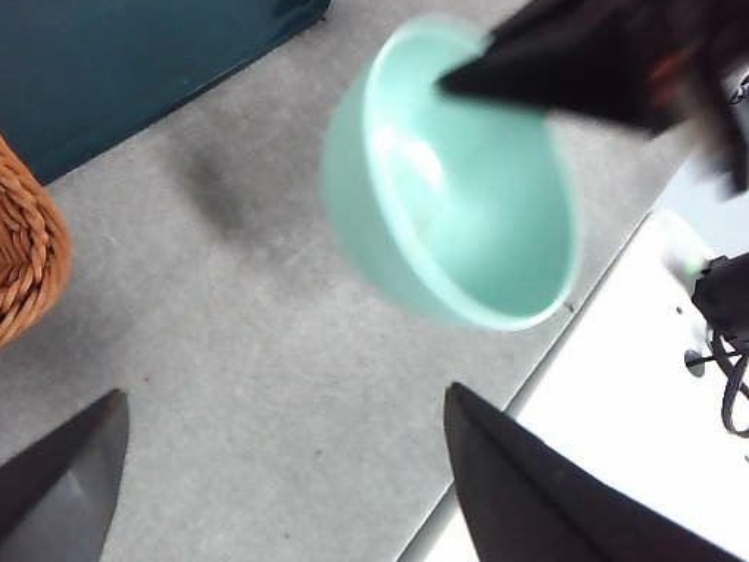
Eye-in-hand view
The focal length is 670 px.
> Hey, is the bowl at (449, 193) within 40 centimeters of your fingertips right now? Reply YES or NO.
YES
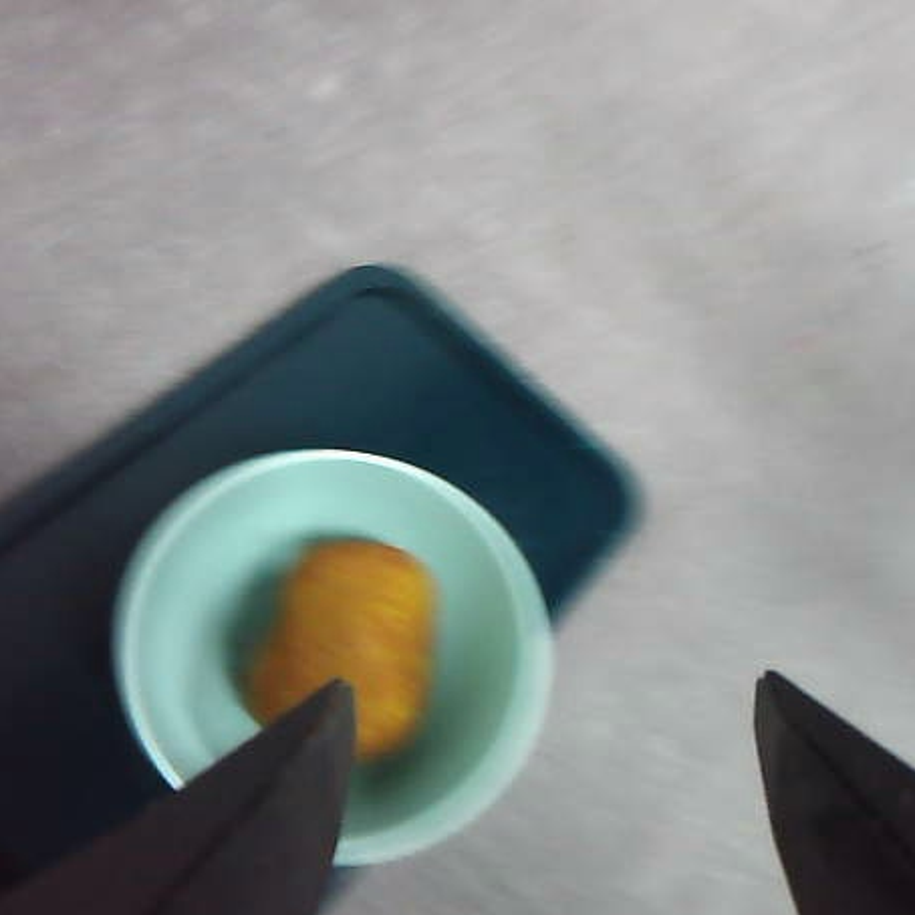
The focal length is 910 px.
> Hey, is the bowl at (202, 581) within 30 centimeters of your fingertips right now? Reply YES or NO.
YES
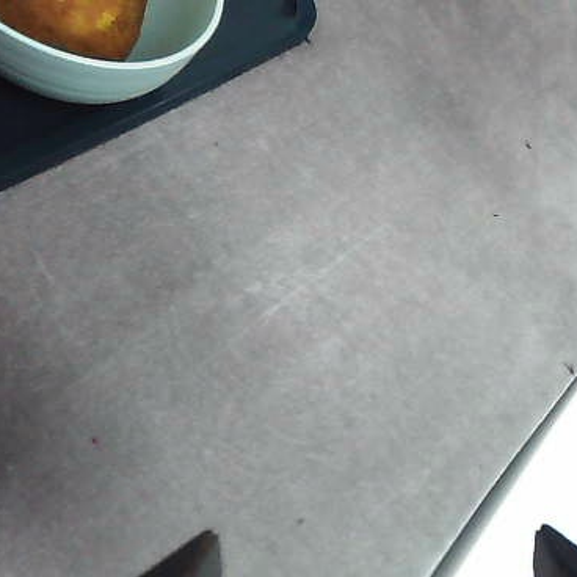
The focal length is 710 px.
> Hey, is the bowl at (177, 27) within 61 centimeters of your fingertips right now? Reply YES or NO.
YES
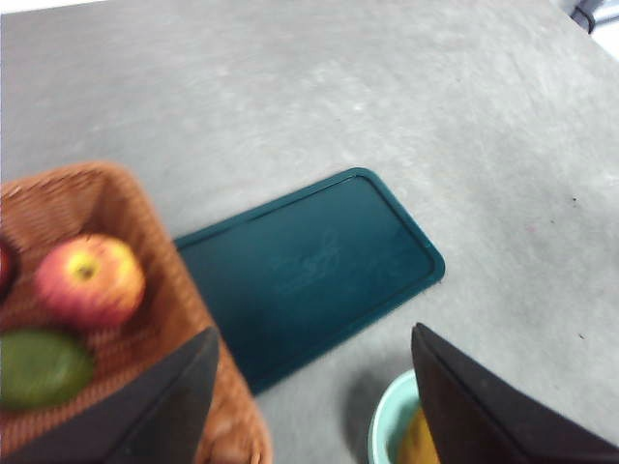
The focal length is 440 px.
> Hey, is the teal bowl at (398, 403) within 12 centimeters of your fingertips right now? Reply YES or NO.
NO
